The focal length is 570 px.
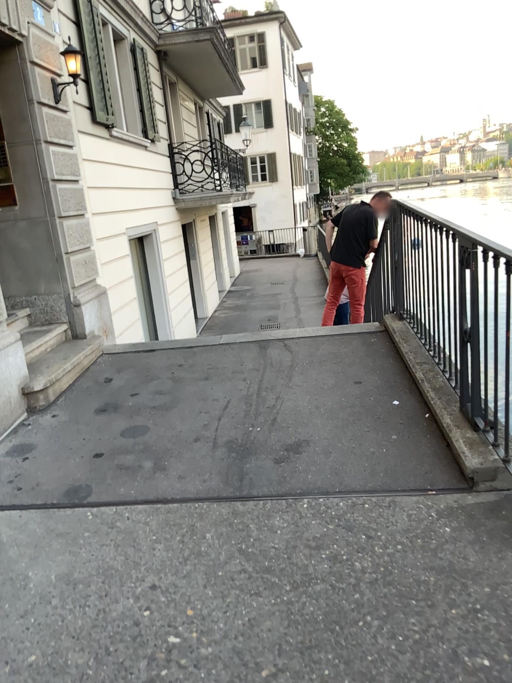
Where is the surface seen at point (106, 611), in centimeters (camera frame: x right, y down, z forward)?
(-56, 100, 209)

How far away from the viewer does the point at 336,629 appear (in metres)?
1.92

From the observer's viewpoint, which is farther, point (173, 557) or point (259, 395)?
point (259, 395)

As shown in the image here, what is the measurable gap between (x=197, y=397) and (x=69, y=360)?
131 cm

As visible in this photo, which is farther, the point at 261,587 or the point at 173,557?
the point at 173,557

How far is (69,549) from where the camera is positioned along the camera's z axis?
2482 mm

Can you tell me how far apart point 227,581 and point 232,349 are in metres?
2.87

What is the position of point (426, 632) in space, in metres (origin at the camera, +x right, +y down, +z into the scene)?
(0.56, 0.97, 1.87)

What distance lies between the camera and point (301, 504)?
106 inches

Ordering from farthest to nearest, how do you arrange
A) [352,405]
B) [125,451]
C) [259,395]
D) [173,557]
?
1. [259,395]
2. [352,405]
3. [125,451]
4. [173,557]

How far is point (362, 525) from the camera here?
8.14ft

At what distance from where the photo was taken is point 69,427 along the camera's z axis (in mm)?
3762

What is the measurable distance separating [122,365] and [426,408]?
8.49ft

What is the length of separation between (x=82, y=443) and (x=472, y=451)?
225cm

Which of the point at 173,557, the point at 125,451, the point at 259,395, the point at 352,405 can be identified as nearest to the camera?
the point at 173,557

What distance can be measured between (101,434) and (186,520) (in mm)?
1177

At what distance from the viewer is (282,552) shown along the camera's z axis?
2.34 m

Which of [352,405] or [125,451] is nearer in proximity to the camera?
[125,451]

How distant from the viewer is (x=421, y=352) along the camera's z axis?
392cm

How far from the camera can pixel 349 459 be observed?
120 inches

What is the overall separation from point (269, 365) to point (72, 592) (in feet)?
8.27

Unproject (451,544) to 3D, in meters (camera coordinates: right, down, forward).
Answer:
(0.79, 0.83, 2.31)

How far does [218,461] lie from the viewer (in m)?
3.14
